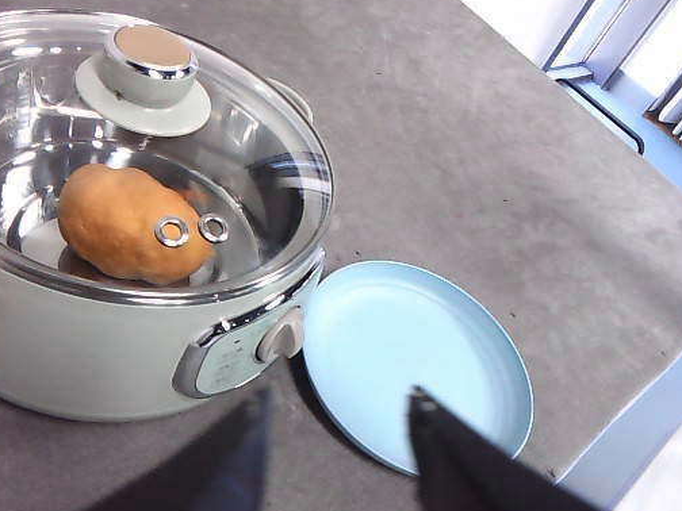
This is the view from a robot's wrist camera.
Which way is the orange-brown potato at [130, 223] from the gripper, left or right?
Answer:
Left for the orange-brown potato at [130, 223].
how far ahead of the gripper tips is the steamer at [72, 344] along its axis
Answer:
159mm in the pointing direction.
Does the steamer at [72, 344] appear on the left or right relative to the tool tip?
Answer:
Left, as far as I can tell.
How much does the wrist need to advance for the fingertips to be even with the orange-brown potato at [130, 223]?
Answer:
225mm forward.
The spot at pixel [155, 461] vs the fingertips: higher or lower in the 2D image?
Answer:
The spot at pixel [155, 461] is lower in the 2D image.
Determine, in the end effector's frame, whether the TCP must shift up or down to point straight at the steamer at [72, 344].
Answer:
It's down.
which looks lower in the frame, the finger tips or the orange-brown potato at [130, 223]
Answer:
The finger tips are lower in the frame.
